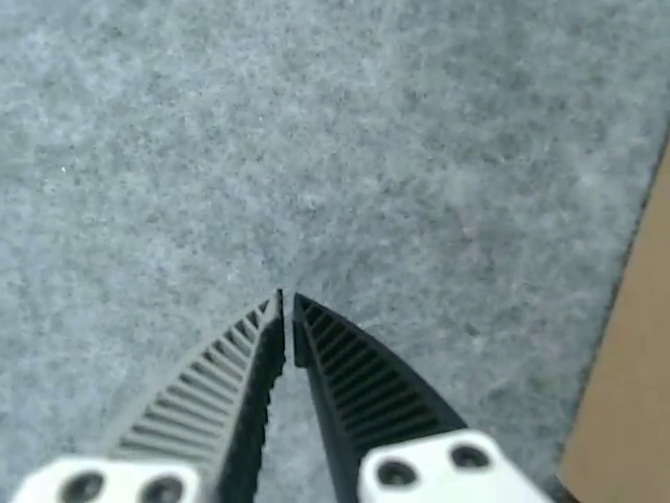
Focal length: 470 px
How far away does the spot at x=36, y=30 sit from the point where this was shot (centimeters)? 12.0 cm
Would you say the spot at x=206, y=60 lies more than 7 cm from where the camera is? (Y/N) Y
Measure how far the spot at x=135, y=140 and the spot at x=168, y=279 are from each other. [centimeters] 3.7 cm
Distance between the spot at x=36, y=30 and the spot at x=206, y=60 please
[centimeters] 4.3 cm
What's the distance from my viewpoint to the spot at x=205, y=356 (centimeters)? 9.8 cm
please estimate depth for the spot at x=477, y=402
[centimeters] 13.8 cm
